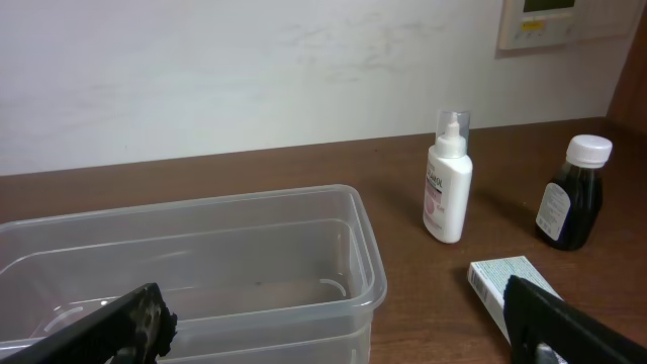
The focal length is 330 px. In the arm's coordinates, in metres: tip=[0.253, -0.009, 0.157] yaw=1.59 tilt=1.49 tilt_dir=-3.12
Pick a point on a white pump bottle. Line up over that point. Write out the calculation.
White pump bottle: pixel (448, 182)
Where the gripper would land: below the image
Gap right in the image ≈ 0.115 m
Gap up in the image ≈ 0.213 m
Image right, in the arm's axes = (cos(yaw), sin(yaw)) = (cos(1.59), sin(1.59)) = (-0.019, 1.000)
Image up, in the arm's axes = (-sin(yaw), cos(yaw)) = (-1.000, -0.019)
Move = gap right × image right + gap up × image up = 0.115 × (-0.019, 1.000) + 0.213 × (-1.000, -0.019) = (-0.215, 0.111) m
New position = tip + move = (0.253, -0.009) + (-0.215, 0.111) = (0.038, 0.102) m
Length of the move = √((-0.215)² + 0.111²) = 0.242 m
Lined up before the move (within 0.02 m)? 0.242 ≥ 0.02, so no
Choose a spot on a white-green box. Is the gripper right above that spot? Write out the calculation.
White-green box: pixel (492, 274)
Where the gripper would land: below the image
Gap right in the image ≈ 0.135 m
Gap up in the image ≈ 0.140 m
Image right, in the arm's axes = (cos(yaw), sin(yaw)) = (cos(1.59), sin(1.59)) = (-0.019, 1.000)
Image up, in the arm's axes = (-sin(yaw), cos(yaw)) = (-1.000, -0.019)
Move = gap right × image right + gap up × image up = 0.135 × (-0.019, 1.000) + 0.140 × (-1.000, -0.019) = (-0.143, 0.132) m
New position = tip + move = (0.253, -0.009) + (-0.143, 0.132) = (0.110, 0.123) m
Length of the move = √((-0.143)² + 0.132²) = 0.195 m
Lined up (within 0.02 m)? 0.195 ≥ 0.02, so no
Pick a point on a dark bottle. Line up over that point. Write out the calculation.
Dark bottle: pixel (572, 197)
Where the gripper would land: below the image
Gap right in the image ≈ 0.228 m
Gap up in the image ≈ 0.196 m
Image right, in the arm's axes = (cos(yaw), sin(yaw)) = (cos(1.59), sin(1.59)) = (-0.019, 1.000)
Image up, in the arm's axes = (-sin(yaw), cos(yaw)) = (-1.000, -0.019)
Move = gap right × image right + gap up × image up = 0.228 × (-0.019, 1.000) + 0.196 × (-1.000, -0.019) = (-0.200, 0.224) m
New position = tip + move = (0.253, -0.009) + (-0.200, 0.224) = (0.053, 0.215) m
Length of the move = √((-0.200)² + 0.224²) = 0.300 m
Lined up before the move (within 0.02 m)? 0.300 ≥ 0.02, so no
